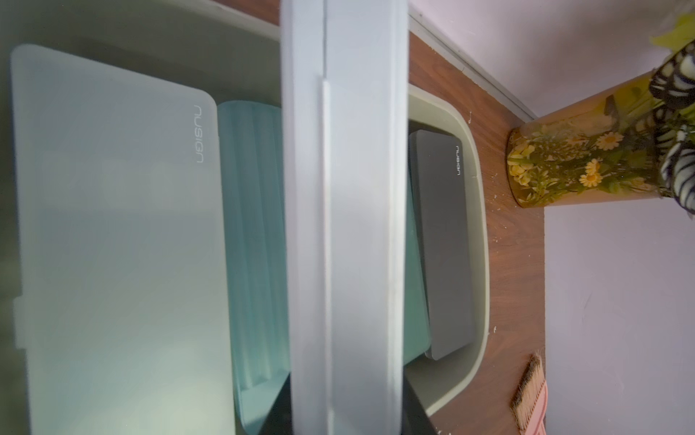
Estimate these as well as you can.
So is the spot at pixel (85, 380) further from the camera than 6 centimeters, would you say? Yes.
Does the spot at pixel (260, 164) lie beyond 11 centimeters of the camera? Yes.
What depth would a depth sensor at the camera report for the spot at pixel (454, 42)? It's roughly 36.0 centimeters from the lens.
